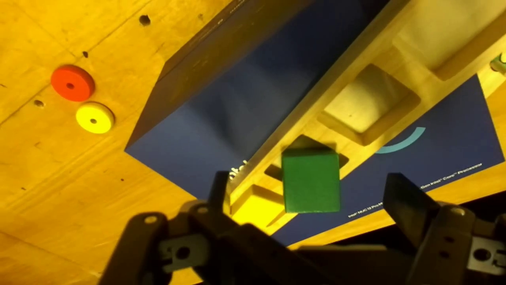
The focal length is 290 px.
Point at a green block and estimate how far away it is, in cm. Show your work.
Pixel: (310, 183)
Edges: (310, 149), (311, 212)
Size in the image = √((311 - 310)² + (212 - 149)²) = 63 px
Real size ≈ 3.6 cm
Distance = focal length × real size / size in the image = 290 × 3.6 / 63 = 16.6 cm
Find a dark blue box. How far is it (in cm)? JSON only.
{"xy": [233, 98], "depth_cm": 16.1}
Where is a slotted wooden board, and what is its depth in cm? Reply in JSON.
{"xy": [418, 75], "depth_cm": 13.3}
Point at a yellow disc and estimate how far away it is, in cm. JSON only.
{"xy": [95, 117], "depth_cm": 31.2}
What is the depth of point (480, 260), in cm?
11.4
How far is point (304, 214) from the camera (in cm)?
24.0
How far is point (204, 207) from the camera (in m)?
0.116
